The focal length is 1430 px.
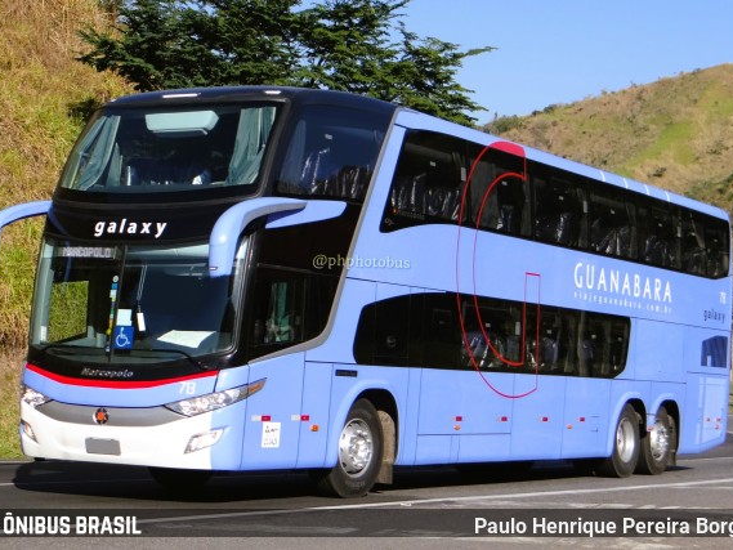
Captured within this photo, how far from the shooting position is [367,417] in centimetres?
1573

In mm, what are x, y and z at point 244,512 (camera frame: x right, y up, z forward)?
(-1145, -2218, 13423)

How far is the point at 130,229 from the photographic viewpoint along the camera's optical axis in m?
14.1

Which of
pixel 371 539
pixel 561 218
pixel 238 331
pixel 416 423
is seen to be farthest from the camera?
pixel 561 218

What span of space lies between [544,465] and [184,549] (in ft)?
55.7

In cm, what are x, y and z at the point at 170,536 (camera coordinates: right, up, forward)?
(-150, -200, 1098)

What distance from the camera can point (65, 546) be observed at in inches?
401

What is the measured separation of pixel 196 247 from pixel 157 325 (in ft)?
2.74

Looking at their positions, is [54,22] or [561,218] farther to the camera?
[54,22]

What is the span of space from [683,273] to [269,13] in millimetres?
14084

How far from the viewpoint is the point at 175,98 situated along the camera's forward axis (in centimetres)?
1511

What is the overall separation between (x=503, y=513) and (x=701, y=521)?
1.94 meters

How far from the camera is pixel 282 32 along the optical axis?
1359 inches

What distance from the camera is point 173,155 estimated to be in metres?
14.6

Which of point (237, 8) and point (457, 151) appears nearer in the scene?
point (457, 151)

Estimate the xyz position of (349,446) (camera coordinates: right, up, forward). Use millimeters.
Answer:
(-180, -1845, 15452)

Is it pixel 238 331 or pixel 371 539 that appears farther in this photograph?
pixel 238 331

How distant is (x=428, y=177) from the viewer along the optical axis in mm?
16723

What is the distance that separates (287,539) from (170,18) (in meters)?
23.2

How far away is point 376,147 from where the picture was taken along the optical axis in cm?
1581

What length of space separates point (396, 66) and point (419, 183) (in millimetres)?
19206

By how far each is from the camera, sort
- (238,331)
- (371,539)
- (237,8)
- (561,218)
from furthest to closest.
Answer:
(237,8) > (561,218) > (238,331) > (371,539)

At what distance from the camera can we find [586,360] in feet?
68.7
